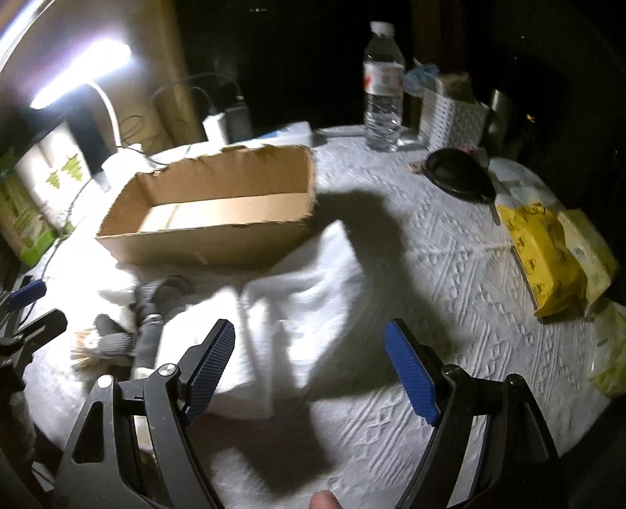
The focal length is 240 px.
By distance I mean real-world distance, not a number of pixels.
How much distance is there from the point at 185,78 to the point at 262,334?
61.4 centimetres

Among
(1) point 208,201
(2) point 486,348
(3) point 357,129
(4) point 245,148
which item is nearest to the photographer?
(2) point 486,348

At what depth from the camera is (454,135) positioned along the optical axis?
1.032 ft

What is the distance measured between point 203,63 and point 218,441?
2.310 feet

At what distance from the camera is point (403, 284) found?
0.218 metres

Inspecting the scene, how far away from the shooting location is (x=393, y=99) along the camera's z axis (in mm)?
296

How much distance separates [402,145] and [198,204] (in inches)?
14.15

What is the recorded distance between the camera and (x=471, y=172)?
0.263 metres

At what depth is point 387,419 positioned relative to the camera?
0.480 feet

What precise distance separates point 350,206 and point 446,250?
0.127 m

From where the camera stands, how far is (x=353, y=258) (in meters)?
0.161

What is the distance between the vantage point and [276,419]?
6.03 inches

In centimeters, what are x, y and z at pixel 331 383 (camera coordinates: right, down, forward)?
(1.7, 10.0, 16.9)

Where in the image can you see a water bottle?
(384, 90)

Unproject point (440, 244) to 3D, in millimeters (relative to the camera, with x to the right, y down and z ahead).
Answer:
(148, -13, 244)

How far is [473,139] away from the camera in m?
0.316

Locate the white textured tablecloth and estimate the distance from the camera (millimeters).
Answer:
[450, 274], 219 millimeters

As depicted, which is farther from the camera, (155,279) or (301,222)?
(155,279)

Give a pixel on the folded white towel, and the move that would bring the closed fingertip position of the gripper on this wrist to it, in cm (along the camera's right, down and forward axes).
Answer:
(297, 313), offset (-1.1, 1.1, 6.5)

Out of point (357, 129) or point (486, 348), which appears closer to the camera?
point (486, 348)
